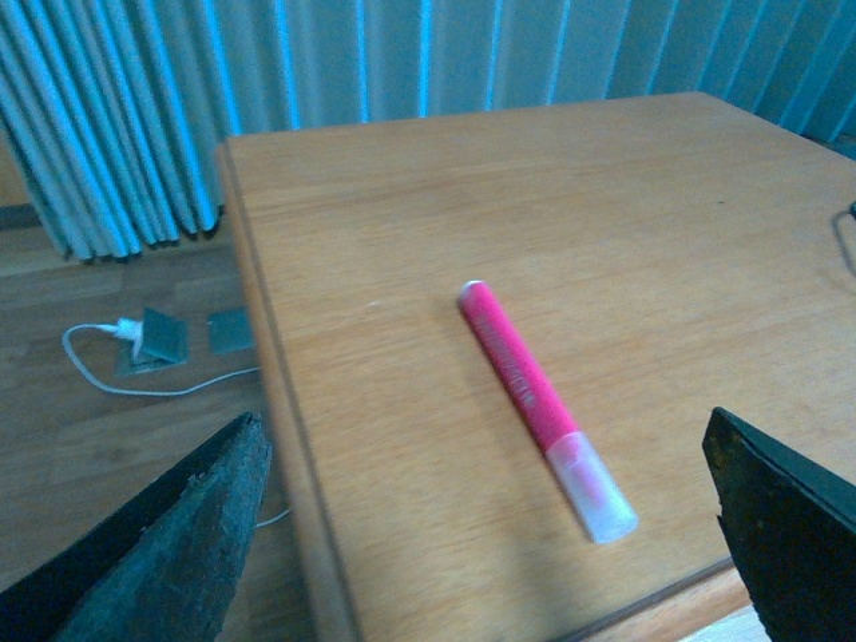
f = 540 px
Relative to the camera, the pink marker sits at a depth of 21 centimeters.
